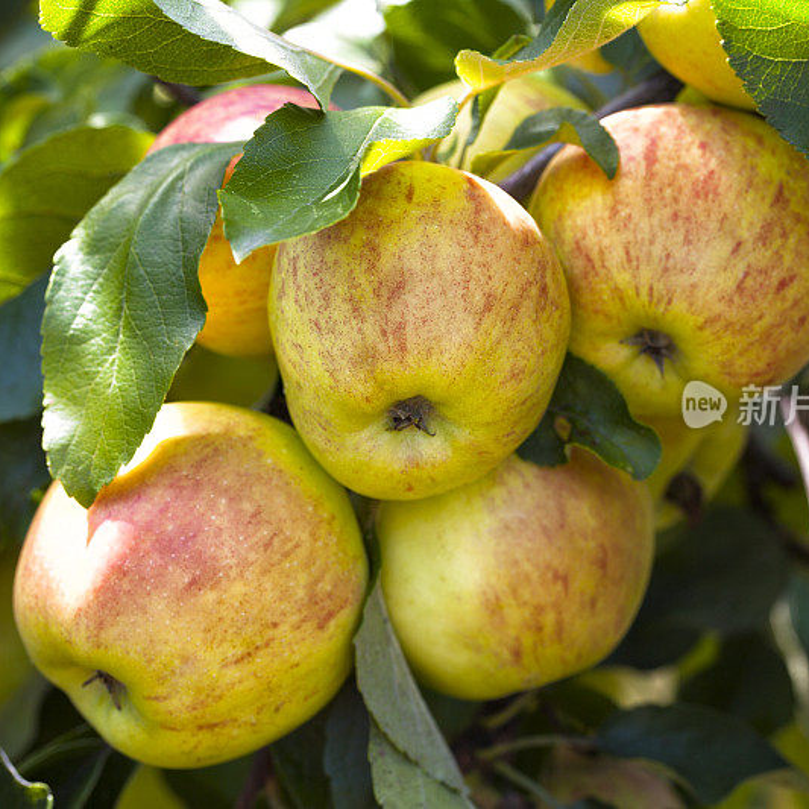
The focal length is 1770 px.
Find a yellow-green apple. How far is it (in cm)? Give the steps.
Pixel: (198, 591)
Edges: (91, 724), (304, 448)
Apparent size = √((304 − 91)² + (724 − 448)²) = 349 px
Real size ≈ 7.3 cm
Distance = focal length × real size / apparent size = 1770 × 7.3 / 349 = 37.0 cm
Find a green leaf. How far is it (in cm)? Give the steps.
Pixel: (126, 311)
Edges: (66, 487), (181, 144)
Apparent size = √((181 − 66)² + (487 − 144)²) = 362 px
Real size ≈ 7.4 cm
Distance = focal length × real size / apparent size = 1770 × 7.4 / 362 = 36.2 cm
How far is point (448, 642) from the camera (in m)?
0.388
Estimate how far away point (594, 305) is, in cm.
37.4
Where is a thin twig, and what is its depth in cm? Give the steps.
Pixel: (616, 105)
Edges: (506, 190), (671, 76)
Apparent size = √((671 − 506)² + (190 − 76)²) = 201 px
Real size ≈ 4.7 cm
Distance = focal length × real size / apparent size = 1770 × 4.7 / 201 = 41.4 cm
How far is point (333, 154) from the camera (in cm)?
34.0
